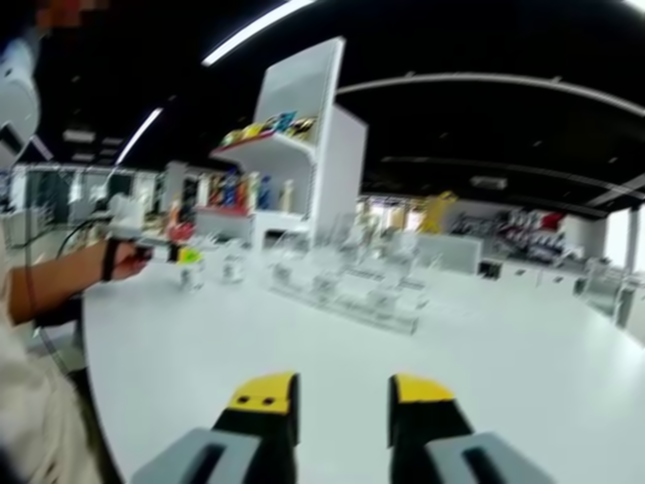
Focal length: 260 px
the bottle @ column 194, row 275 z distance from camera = 45.0 cm
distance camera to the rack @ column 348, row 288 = 44.7 cm
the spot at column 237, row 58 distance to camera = 256.3 cm
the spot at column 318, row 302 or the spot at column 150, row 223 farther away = the spot at column 150, row 223
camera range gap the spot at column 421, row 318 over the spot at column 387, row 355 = 13.9 cm
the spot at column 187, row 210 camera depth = 642.7 cm
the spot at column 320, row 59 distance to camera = 132.5 cm
